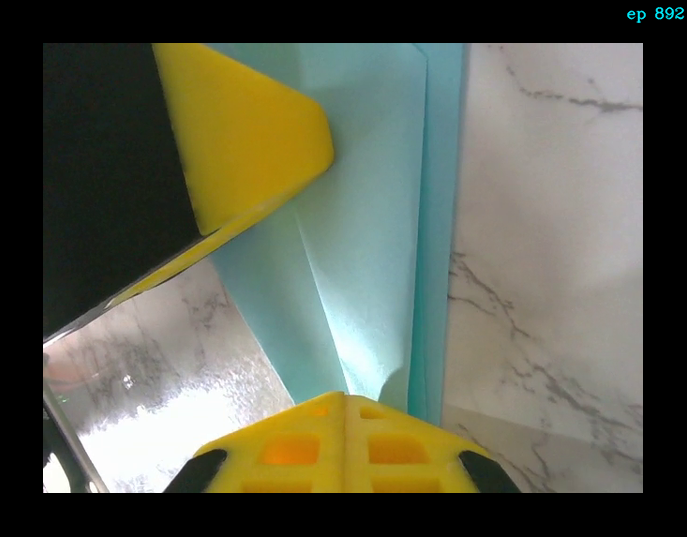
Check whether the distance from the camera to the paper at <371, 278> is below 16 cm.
yes
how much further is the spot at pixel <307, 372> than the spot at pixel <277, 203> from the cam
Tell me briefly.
Roughly 2.2 cm farther from the camera.
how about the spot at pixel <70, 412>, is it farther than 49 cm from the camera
no
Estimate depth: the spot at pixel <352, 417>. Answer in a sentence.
The camera is 7.7 cm from the spot at pixel <352, 417>.
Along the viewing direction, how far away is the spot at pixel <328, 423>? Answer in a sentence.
The camera is 7.4 cm from the spot at pixel <328, 423>.
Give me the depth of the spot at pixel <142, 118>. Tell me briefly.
About 6.1 cm from the camera.
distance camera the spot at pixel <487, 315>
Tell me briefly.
Estimated at 7.7 cm.
